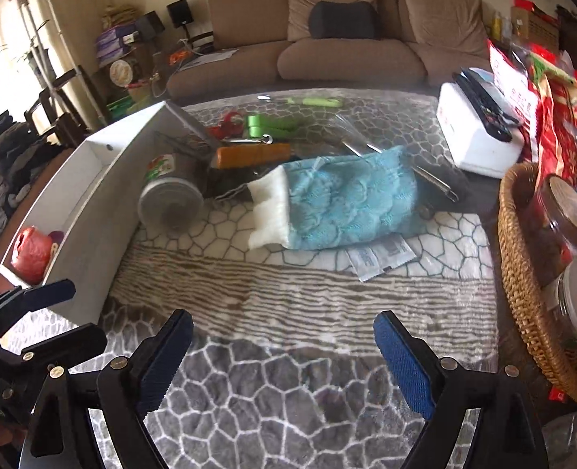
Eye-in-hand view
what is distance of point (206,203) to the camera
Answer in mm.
It's roughly 345 millimetres from the lens.

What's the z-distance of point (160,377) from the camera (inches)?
Looks like 2.8 inches.

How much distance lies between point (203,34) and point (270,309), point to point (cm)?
Somewhere around 172.8 centimetres.

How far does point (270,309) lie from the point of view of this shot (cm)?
About 23.7 centimetres.

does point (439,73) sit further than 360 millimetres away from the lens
yep

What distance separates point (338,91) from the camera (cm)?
Approximately 52.3 centimetres.

